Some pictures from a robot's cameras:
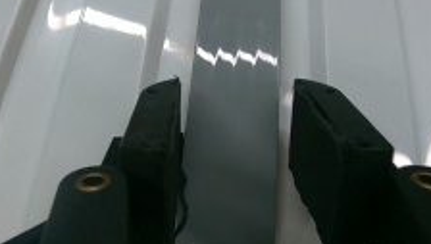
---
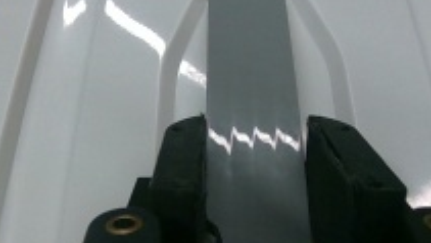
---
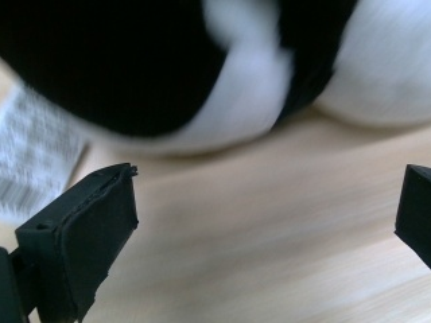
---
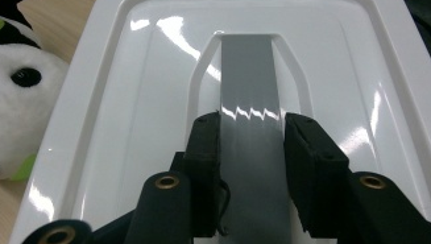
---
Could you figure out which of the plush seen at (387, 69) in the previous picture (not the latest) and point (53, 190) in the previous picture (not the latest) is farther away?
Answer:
The farther one is point (53, 190) in the previous picture (not the latest).
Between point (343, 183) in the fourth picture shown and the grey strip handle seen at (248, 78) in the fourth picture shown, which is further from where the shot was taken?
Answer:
My answer is the grey strip handle seen at (248, 78) in the fourth picture shown.
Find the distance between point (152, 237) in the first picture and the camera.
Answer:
Maybe 8.1cm.
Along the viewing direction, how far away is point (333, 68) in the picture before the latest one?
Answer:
Estimated at 10.5cm.
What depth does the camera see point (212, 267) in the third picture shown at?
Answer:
Roughly 12.9cm from the viewpoint.
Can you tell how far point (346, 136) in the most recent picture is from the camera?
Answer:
About 14.9cm.
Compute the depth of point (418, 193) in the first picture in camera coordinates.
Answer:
That's 6.9cm.
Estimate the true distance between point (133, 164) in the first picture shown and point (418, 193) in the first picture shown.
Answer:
Straight line: 4.8cm.
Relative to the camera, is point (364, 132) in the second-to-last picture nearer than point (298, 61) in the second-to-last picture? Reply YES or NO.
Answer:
NO
